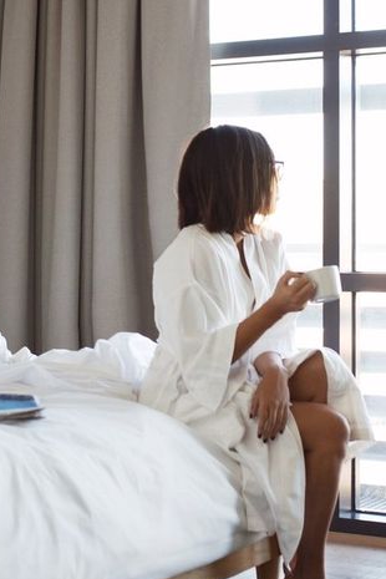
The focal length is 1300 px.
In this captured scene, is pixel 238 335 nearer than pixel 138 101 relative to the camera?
Yes

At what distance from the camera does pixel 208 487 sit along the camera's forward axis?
2591 mm

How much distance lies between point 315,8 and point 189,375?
205cm

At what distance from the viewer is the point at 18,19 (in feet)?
14.8

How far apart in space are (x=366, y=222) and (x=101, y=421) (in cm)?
205

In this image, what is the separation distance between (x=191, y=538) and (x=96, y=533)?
350 millimetres

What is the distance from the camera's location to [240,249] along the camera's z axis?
2.99m

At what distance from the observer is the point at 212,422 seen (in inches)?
107

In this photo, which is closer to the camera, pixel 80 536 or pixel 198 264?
pixel 80 536

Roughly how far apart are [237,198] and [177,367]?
0.40m

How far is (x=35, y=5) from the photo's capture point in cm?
453

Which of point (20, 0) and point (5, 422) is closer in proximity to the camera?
point (5, 422)

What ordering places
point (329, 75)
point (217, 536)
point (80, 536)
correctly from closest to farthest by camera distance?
point (80, 536) < point (217, 536) < point (329, 75)

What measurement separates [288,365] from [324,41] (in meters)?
1.67

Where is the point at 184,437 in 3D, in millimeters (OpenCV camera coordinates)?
(-17, 291, 2605)

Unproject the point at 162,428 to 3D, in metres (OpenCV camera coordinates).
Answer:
(-0.06, 0.27, 2.56)

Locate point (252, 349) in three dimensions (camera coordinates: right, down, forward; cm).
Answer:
(13, 13, 287)

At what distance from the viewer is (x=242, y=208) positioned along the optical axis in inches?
113

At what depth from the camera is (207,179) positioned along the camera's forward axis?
9.51 feet

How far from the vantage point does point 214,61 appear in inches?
177

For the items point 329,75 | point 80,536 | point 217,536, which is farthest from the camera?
point 329,75

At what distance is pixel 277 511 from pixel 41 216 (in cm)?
211

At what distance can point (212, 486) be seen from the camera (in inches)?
103
